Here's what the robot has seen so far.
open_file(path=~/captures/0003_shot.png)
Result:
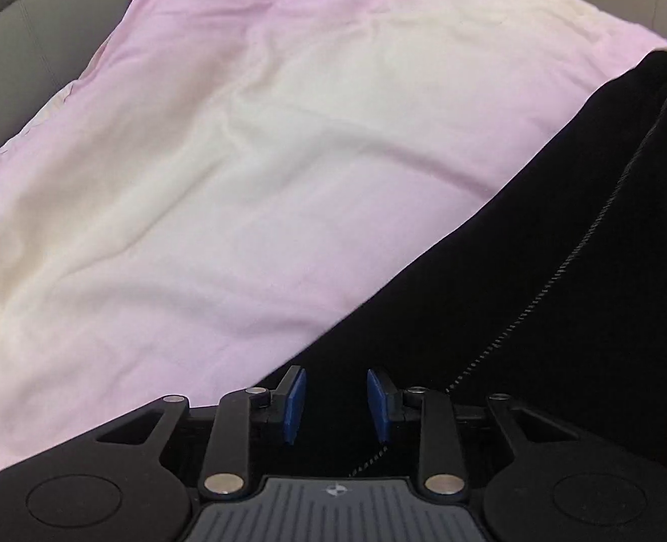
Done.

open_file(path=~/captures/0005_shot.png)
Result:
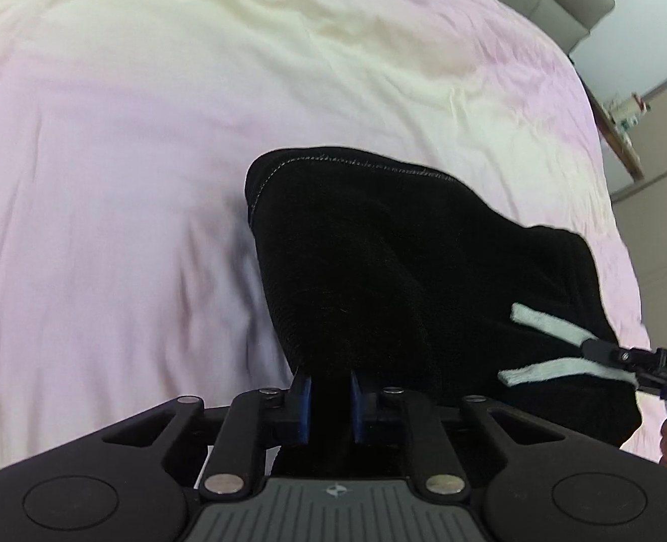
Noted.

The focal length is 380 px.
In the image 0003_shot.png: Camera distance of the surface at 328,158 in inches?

9.1 inches

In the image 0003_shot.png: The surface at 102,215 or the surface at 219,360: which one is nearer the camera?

The surface at 219,360

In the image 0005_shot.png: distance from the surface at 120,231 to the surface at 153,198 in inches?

1.2 inches

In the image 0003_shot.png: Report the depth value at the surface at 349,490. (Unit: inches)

2.3 inches

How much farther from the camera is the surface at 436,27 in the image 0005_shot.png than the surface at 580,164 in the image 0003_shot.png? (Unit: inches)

10.3 inches

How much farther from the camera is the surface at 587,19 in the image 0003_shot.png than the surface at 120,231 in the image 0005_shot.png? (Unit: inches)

5.8 inches

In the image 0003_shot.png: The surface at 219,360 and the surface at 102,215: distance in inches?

5.4 inches

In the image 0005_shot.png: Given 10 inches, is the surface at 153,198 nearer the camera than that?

Yes

